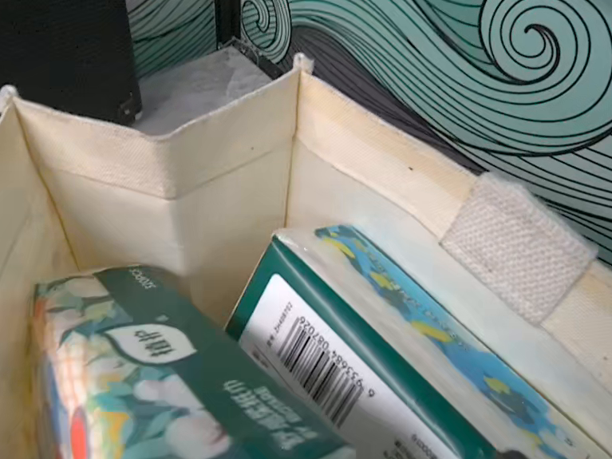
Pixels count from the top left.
From where the camera stands, is the spot at (x=449, y=377) or the floral pack @ (x=167, y=425) closer? Answer in JSON.
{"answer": "floral pack @ (x=167, y=425)"}
Tell me the distance from the viewpoint to the dark green pack @ (x=365, y=359). Answer in meters. Answer in JSON.
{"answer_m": 0.182}
Please report the distance between the lens and the spot at (x=49, y=173). Answer in meters. Answer in JSON.
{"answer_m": 0.204}
